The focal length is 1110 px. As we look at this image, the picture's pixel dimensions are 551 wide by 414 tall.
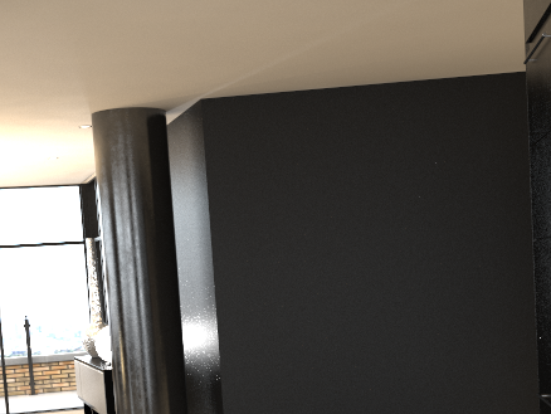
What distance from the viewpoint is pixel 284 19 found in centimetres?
585

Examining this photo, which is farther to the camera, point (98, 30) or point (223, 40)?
point (223, 40)

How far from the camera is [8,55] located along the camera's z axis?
6.24 meters

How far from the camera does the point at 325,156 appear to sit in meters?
7.95

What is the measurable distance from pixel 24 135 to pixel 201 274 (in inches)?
81.4

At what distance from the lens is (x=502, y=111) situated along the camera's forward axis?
7.85 meters

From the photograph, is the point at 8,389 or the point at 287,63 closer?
the point at 287,63

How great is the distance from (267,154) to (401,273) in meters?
1.26

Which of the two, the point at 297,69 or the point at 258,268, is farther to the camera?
the point at 258,268

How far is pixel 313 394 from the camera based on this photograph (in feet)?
25.8

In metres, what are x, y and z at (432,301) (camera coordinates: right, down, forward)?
(1.10, 0.66, 7.82)

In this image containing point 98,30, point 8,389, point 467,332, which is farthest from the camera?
point 8,389

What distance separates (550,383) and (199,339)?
4914 mm

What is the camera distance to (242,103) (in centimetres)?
803

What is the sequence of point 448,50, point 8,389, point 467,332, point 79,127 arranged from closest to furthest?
point 448,50, point 467,332, point 79,127, point 8,389

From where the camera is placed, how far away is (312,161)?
7.96 m

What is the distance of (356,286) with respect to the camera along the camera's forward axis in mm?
7878

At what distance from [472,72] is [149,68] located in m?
2.28

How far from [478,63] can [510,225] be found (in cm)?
114

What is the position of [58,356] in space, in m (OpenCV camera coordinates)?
(-2.66, 1.82, 13.50)

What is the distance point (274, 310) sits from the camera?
7.92m

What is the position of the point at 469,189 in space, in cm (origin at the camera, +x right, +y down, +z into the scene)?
(135, -11, 784)

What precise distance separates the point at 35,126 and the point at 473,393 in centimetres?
393
